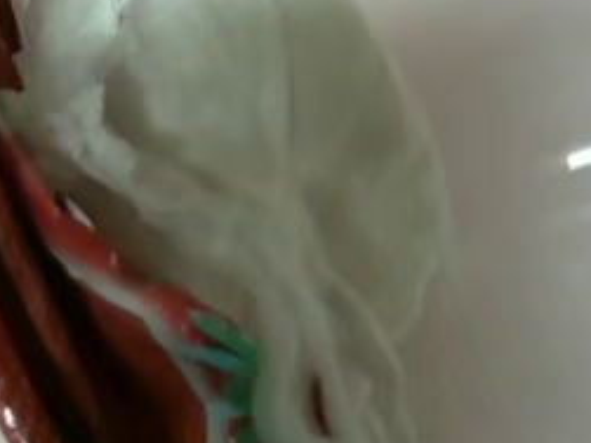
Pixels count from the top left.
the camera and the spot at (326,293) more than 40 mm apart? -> Yes.
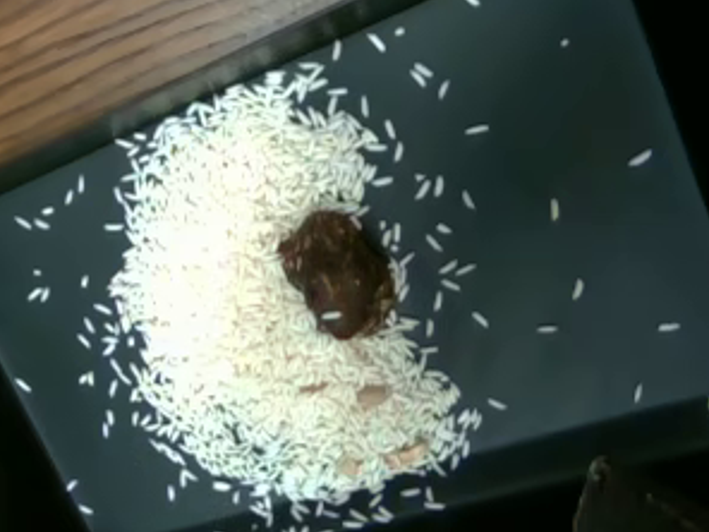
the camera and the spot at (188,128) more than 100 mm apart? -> Yes.
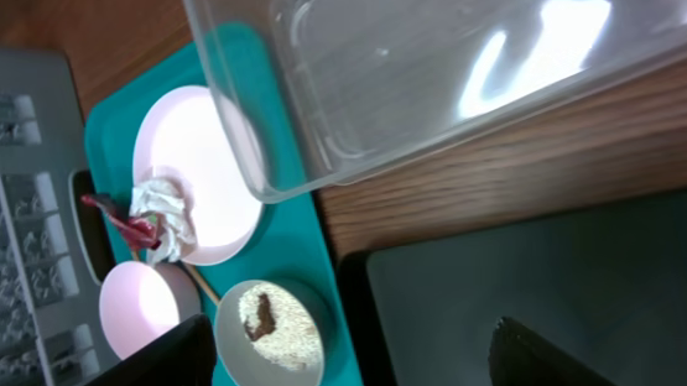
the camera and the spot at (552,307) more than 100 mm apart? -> Yes.
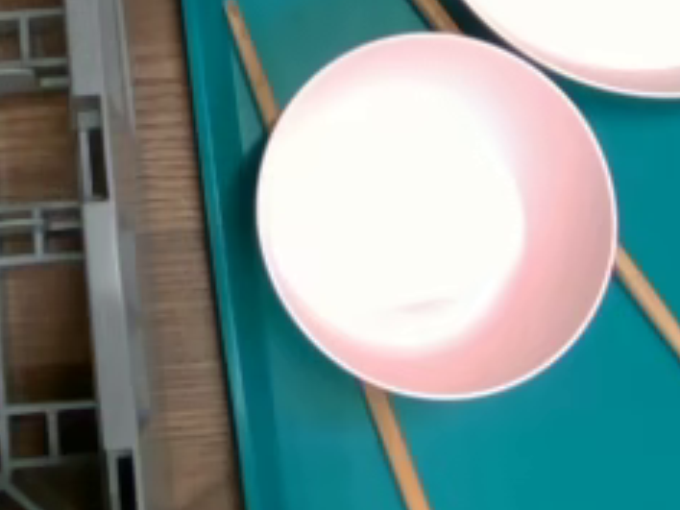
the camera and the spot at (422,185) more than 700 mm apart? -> No.
